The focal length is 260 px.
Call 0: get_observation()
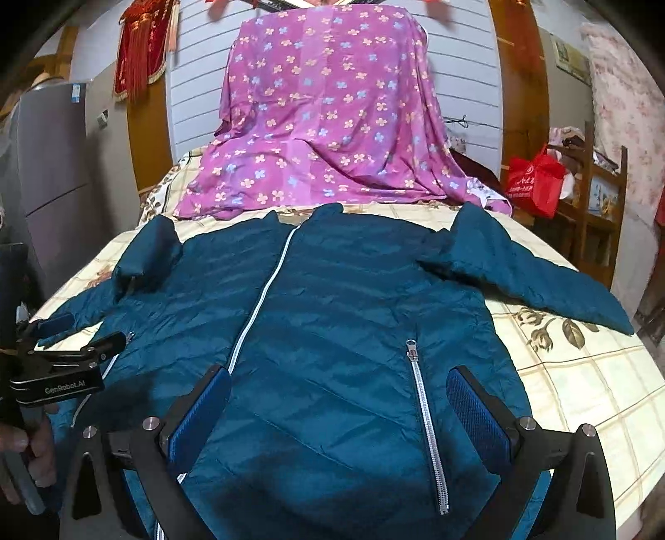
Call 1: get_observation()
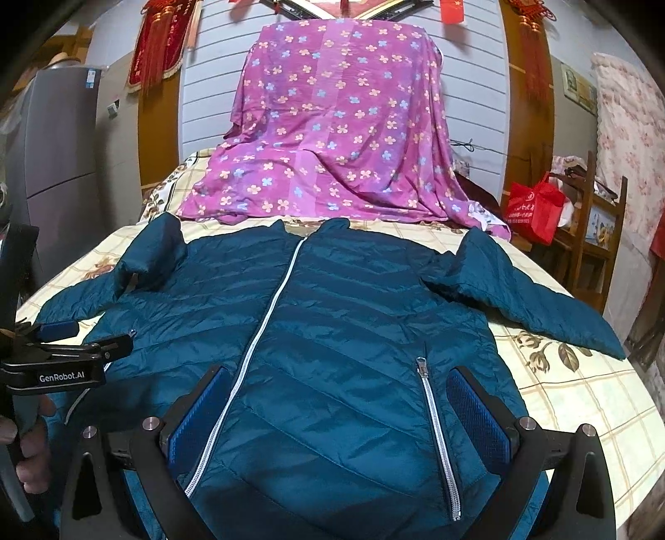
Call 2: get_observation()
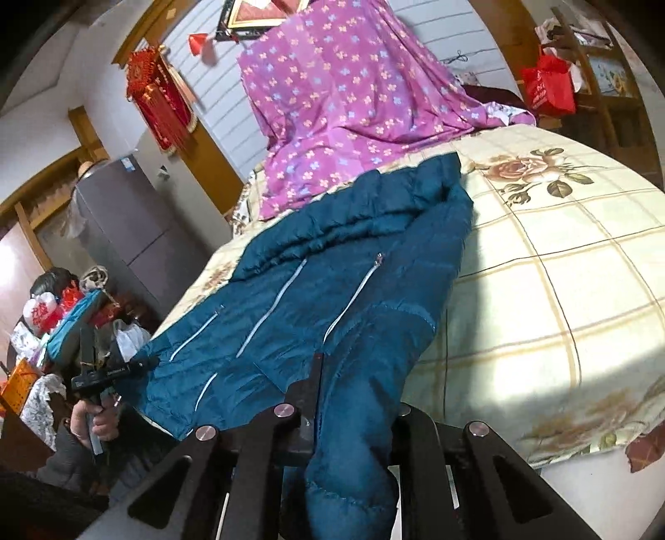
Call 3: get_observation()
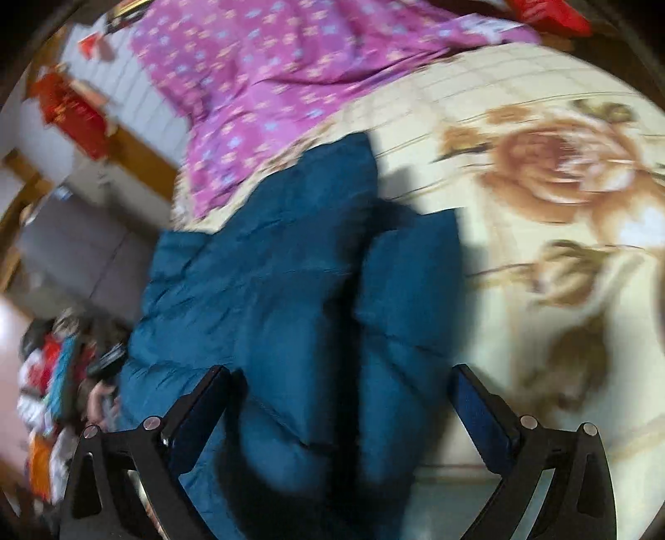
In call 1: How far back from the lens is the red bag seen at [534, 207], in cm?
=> about 85.7 centimetres
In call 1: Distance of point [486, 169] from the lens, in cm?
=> about 104.5 centimetres
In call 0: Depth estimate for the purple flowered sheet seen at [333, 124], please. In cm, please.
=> about 88.8 centimetres
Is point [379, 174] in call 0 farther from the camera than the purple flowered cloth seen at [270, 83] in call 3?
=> yes
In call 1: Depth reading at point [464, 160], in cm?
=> about 104.1 centimetres
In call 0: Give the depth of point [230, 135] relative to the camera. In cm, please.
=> about 87.3 centimetres
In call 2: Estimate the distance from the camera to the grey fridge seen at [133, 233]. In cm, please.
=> about 123.9 centimetres
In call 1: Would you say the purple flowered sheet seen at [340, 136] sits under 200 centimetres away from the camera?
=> yes
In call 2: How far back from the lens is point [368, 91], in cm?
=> about 89.6 centimetres
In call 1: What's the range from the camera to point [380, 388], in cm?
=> about 21.2 centimetres
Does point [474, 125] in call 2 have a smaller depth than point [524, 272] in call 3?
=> no
